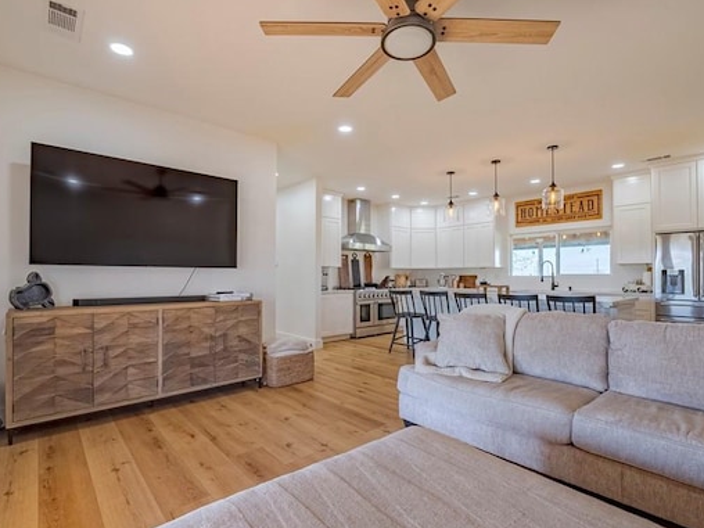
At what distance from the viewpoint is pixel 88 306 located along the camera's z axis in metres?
2.86

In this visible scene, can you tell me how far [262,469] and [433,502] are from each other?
1.40 m

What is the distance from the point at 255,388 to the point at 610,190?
5.90 meters

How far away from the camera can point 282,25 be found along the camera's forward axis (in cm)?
186

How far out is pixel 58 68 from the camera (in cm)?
282

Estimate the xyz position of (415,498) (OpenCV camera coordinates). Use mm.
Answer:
(187, 692, 1091)

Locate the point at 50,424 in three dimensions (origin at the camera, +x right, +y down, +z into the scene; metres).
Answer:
(-2.22, 1.19, 2.77)

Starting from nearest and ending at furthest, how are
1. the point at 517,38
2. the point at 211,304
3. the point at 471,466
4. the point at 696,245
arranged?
1. the point at 471,466
2. the point at 517,38
3. the point at 211,304
4. the point at 696,245

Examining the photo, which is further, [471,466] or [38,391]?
[38,391]

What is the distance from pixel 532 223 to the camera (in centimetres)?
669

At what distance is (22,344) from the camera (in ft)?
8.16

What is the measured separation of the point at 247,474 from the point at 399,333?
17.0 ft

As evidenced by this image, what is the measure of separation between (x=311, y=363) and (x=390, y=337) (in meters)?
2.97

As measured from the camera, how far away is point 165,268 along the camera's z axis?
349 cm

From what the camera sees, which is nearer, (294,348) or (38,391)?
(38,391)

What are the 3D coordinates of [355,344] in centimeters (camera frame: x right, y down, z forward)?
(6, 129, 598)

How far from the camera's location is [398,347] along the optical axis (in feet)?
18.8

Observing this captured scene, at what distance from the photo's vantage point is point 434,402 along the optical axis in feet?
7.66

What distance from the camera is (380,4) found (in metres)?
1.72

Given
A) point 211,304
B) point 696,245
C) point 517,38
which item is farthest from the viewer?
point 696,245

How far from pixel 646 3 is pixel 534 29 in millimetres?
839

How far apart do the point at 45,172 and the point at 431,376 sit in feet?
10.3

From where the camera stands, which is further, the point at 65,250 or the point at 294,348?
the point at 294,348
